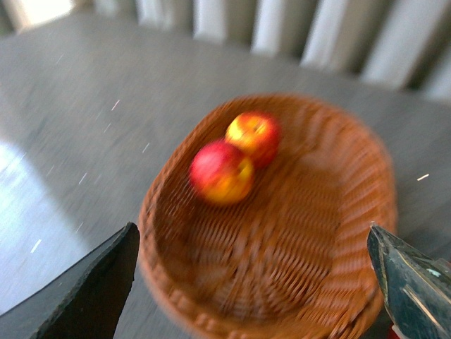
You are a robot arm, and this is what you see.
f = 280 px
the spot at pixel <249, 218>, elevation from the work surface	1.7 centimeters.
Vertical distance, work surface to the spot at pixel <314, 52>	3.0 centimeters.
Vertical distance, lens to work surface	29.2 centimeters.
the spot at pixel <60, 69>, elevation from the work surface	0.0 centimeters.
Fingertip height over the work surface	20.3 centimeters.
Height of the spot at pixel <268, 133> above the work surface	7.5 centimeters.
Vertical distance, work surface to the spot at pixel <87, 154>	0.0 centimeters.
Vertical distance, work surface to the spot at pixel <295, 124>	3.9 centimeters.
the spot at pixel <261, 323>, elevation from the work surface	1.7 centimeters.
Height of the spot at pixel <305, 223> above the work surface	1.8 centimeters.
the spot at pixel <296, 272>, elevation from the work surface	1.7 centimeters.
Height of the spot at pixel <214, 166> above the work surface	8.5 centimeters.
